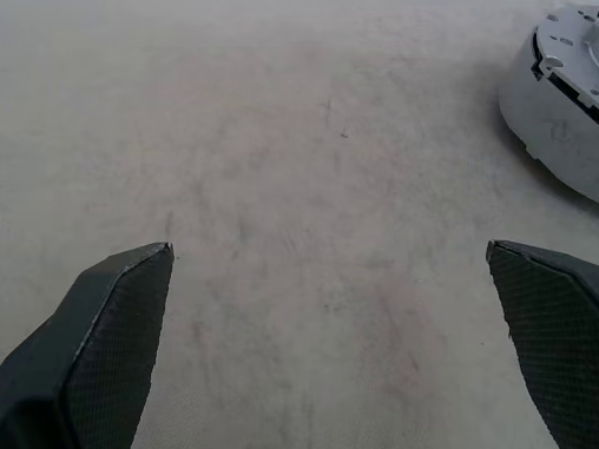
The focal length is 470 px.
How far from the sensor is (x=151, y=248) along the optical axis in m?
0.093

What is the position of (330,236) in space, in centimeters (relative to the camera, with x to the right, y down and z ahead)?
(0.9, 0.4, 14.5)

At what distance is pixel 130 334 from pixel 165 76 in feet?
0.416

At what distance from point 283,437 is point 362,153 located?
0.333ft

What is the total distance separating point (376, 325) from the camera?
0.129 meters

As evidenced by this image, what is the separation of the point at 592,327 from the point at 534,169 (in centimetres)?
12.2

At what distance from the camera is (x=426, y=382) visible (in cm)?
12.1

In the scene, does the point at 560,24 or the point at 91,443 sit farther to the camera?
the point at 560,24

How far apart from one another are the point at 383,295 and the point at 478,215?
5.0 centimetres

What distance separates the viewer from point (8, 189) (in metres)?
0.136

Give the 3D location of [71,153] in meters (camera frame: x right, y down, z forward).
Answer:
(-0.074, -0.023, 0.146)

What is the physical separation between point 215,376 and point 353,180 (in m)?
0.081

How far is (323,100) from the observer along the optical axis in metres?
0.184

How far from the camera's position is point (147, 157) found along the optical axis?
0.494 ft

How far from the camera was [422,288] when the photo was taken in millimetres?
139

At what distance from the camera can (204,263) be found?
0.133 metres

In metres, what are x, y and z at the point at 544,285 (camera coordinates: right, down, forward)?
(0.043, 0.011, 0.083)

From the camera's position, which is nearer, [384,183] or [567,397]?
[567,397]

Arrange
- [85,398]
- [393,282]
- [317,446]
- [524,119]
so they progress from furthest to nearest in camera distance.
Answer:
[524,119] > [393,282] > [317,446] > [85,398]

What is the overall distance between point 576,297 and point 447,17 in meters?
0.198

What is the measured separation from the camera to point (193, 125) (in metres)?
0.162

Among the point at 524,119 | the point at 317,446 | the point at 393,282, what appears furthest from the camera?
the point at 524,119
